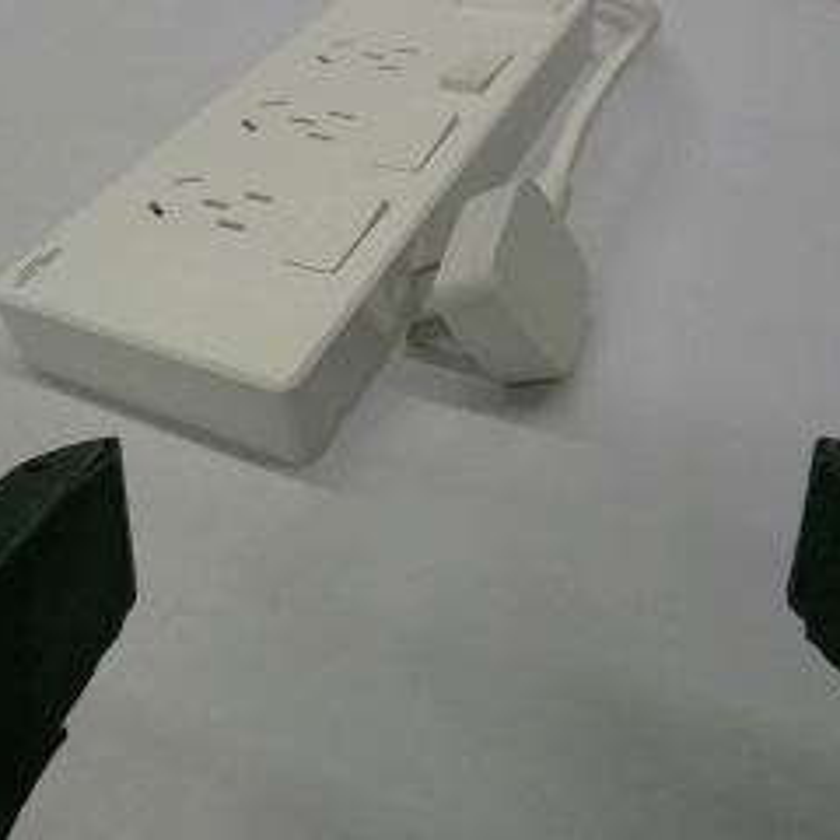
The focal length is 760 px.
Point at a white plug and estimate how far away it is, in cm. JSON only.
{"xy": [509, 302], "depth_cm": 15.5}
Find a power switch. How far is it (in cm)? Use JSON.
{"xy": [470, 75], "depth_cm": 22.4}
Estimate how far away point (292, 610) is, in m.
0.14
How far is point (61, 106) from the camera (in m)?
0.29
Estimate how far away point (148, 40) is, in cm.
32.6
